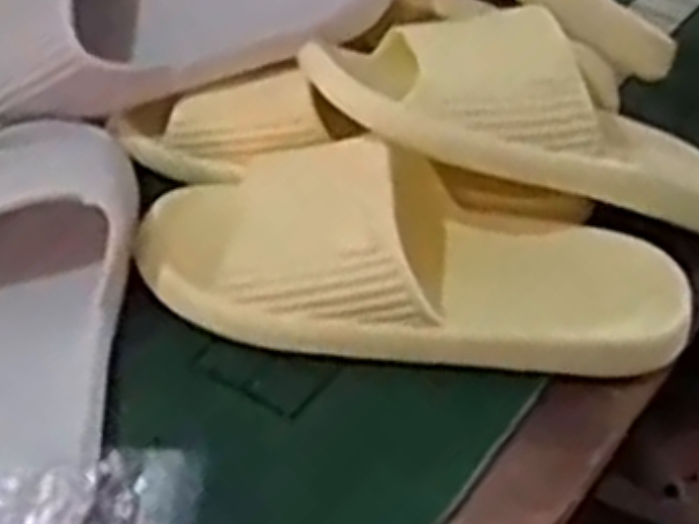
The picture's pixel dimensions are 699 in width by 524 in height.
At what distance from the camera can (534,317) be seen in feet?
2.106

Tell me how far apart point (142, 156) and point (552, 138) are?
235mm

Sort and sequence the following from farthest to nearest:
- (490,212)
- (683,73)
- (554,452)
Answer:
(683,73)
(490,212)
(554,452)

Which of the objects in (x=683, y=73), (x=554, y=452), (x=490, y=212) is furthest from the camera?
(x=683, y=73)

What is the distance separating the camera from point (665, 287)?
2.208 feet

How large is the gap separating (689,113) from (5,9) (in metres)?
0.513

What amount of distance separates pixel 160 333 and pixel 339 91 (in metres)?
0.144

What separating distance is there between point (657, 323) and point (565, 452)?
82mm

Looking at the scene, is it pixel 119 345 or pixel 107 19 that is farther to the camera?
pixel 107 19

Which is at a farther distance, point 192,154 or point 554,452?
point 192,154

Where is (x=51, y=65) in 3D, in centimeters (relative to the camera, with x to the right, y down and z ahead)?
(-15.7, -10.4, 73.2)

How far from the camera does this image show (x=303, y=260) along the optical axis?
2.108 feet

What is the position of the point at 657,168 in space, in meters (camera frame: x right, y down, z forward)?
(0.166, -0.050, 0.725)

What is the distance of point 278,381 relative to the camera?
650 millimetres

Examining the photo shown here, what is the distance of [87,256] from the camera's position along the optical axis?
0.642 m

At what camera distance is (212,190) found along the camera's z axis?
0.715 metres

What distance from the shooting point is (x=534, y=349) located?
0.640m

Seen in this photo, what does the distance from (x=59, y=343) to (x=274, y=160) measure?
0.504ft

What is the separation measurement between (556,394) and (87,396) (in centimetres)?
21.5

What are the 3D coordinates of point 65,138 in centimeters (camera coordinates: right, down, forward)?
(-14.6, -6.4, 71.7)

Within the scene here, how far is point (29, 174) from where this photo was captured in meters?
0.669

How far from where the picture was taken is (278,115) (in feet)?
2.382

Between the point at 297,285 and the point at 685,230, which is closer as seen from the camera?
the point at 297,285
